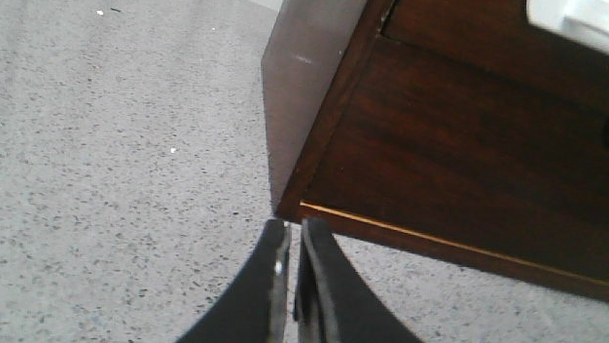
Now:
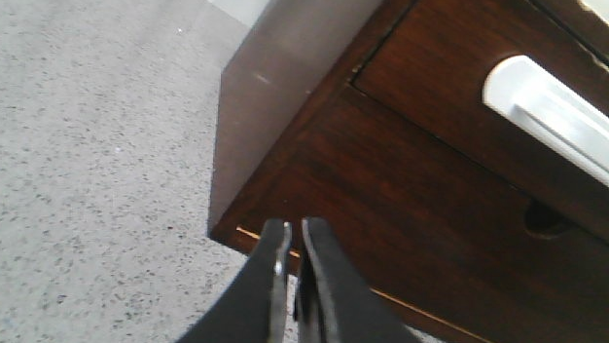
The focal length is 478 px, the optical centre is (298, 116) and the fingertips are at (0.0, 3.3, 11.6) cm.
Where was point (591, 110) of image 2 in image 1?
out of view
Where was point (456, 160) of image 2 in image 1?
[513, 91]
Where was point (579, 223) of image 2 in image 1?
out of view
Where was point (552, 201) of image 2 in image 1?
out of view
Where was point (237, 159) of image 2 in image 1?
[288, 138]
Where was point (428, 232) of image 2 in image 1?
[498, 173]
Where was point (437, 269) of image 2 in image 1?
[514, 210]
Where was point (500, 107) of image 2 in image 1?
[548, 24]
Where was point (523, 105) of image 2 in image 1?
[575, 15]
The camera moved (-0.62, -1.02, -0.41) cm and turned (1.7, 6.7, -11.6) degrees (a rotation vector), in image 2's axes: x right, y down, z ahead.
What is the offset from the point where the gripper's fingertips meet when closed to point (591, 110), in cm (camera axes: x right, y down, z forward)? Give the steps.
In image 1: out of view, so can't triangulate
Depth by eye ~ 24.4 cm
Right of the camera ~ 14.8 cm
Down from the camera ~ -0.3 cm
Offset = (right, down, depth) - fingertips = (14.8, -0.3, 24.4) - (0.0, 3.3, 11.6) = (14.8, -3.6, 12.8) cm
Would the fingertips close on that exact spot? no
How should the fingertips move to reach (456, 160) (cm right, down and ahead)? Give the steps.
In image 1: (513, 91)
Lens distortion: small
With the camera's turn undone = (513, 91) rotated by (-1.7, -6.7, 11.6) degrees = (448, 142)
Shift in y = 142 - 160 = -18 px
Pixels from centre = 142 - 116 = 26 px
Depth = (focal length * move down - pixels from centre * move ahead) / shift = (478 * (-1.02) - 26 * (-0.41)) / (-18) = (-487.56 - (-10.66)) / (-18) = -476.9 / (-18) = 26.5 cm
Right of the camera = (x - centre x) * depth / focal length = (456 - 298) * 26.5 / 478 = 8.8 cm
Down from the camera = (y - centre y) * depth / focal length = (160 - 116) * 26.5 / 478 = 2.4 cm
Offset = (right, down, depth) - fingertips = (8.8, 2.4, 26.5) - (0.0, 3.3, 11.6) = (8.8, -0.9, 14.9) cm
Would the fingertips close on that exact spot? no
